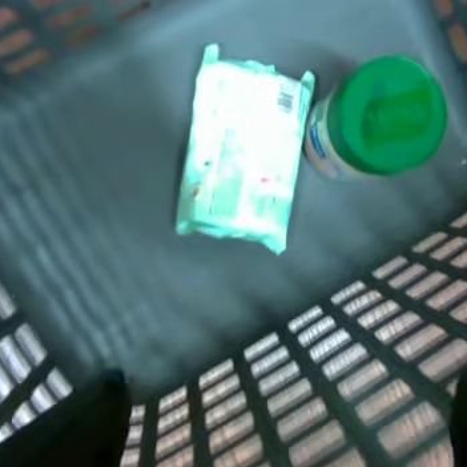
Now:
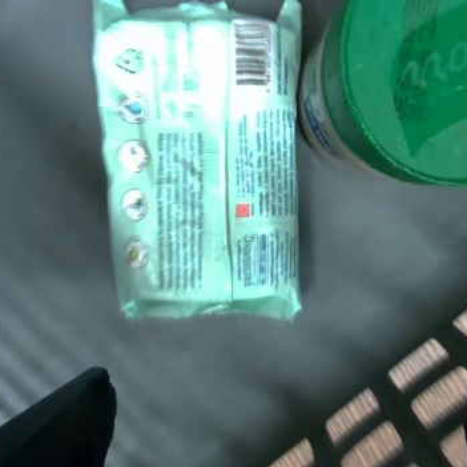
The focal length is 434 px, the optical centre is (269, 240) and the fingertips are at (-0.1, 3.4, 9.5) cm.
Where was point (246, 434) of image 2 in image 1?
[230, 330]
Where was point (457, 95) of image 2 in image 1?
[387, 131]
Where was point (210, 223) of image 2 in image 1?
[245, 184]
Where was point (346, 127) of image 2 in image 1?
[337, 137]
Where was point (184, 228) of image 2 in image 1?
[230, 182]
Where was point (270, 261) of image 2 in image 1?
[275, 213]
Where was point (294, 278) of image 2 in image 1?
[286, 228]
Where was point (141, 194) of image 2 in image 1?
[209, 159]
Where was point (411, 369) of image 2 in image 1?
[347, 296]
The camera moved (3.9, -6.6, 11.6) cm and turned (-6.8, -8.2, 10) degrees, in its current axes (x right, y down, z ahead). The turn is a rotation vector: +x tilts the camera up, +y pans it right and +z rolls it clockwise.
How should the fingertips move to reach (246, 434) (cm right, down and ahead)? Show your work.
In image 1: (230, 330)
Lens distortion: small
Without the rotation = (230, 330) rotated by (6.8, 8.2, -10) degrees = (304, 277)
Parallax in y = 277 − 434 = -157 px
Pixels from centre = 277 − 240 = 37 px
Depth = (focal length × move down − pixels from centre × move ahead) ÷ parallax = (434 × (-6.6) − 37 × 11.6) ÷ (-157) = (-2864.4 − 429.2) ÷ (-157) = -3293.6 ÷ (-157) = 21.0 cm
Right of the camera = (x − centre x) × depth ÷ focal length = (246 − 269) × 21.0 ÷ 434 = -1.1 cm
Down from the camera = (y − centre y) × depth ÷ focal length = (434 − 240) × 21.0 ÷ 434 = 9.4 cm
From the fingertips = (right, down, depth) − fingertips = (-1.1, 9.4, 21.0) − (-0.1, 3.4, 9.5) = (-1.0, 6.0, 11.5) cm
Between the fingers? no
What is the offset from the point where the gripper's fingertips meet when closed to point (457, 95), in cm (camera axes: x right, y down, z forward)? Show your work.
In image 1: (387, 131)
Lens distortion: small
Without the rotation = (387, 131) rotated by (6.8, 8.2, -10) degrees = (435, 41)
Parallax in y = 41 − 95 = -54 px
Pixels from centre = 41 − 240 = -199 px
Depth = (focal length × move down − pixels from centre × move ahead) ÷ parallax = (434 × (-6.6) − (-199) × 11.6) ÷ (-54) = (-2864.4 − (-2308.4)) ÷ (-54) = -556 ÷ (-54) = 10.3 cm
Right of the camera = (x − centre x) × depth ÷ focal length = (457 − 269) × 10.3 ÷ 434 = 4.5 cm
Down from the camera = (y − centre y) × depth ÷ focal length = (95 − 240) × 10.3 ÷ 434 = -3.4 cm
From the fingertips = (right, down, depth) − fingertips = (4.5, -3.4, 10.3) − (-0.1, 3.4, 9.5) = (4.6, -6.8, 0.8) cm
Between the fingers? no
